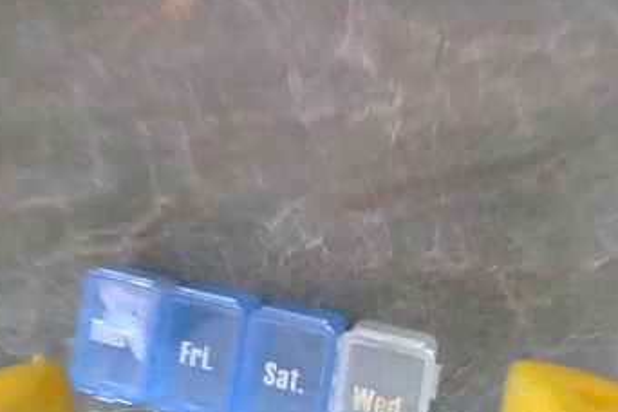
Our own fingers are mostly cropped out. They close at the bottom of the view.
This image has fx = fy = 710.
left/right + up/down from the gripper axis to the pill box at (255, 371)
left: 0.9 centimetres, down: 8.6 centimetres
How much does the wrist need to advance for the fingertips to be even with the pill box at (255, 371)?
~9.1 centimetres
